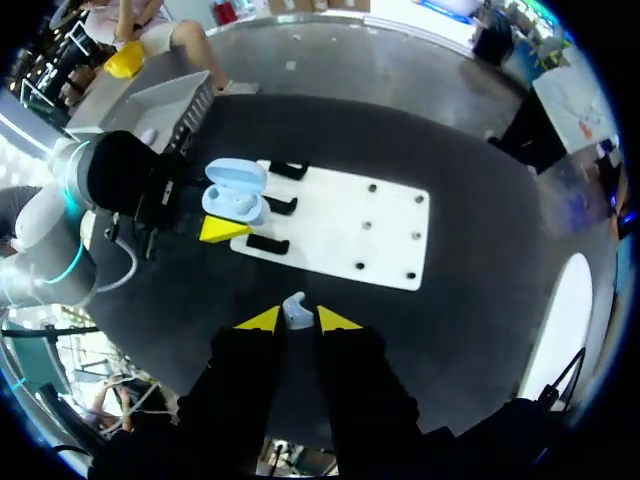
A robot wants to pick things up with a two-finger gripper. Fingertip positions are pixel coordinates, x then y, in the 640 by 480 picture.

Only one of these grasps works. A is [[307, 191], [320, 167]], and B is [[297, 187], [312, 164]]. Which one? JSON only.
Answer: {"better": "B", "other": "slips"}

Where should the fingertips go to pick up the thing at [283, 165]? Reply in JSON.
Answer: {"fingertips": [[288, 185], [292, 163]]}

